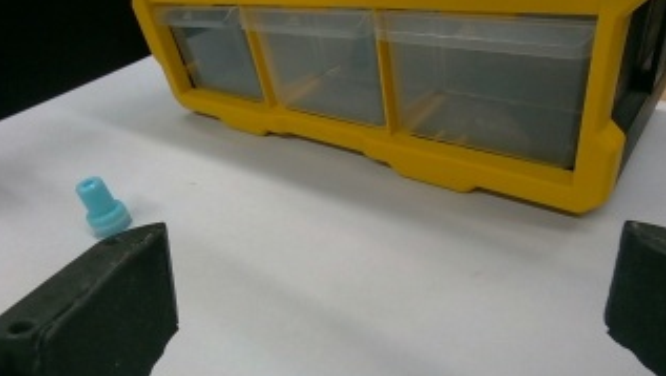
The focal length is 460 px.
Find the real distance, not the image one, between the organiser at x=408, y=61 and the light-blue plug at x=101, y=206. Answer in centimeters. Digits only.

22.0

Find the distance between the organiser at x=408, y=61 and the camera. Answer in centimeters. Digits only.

26.9

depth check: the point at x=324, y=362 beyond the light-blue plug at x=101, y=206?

no

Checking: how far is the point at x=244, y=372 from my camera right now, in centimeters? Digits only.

20.3

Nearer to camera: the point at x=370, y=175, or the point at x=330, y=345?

point at x=330, y=345

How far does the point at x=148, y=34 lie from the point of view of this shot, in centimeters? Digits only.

42.8

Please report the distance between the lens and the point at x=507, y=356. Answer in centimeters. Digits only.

18.5

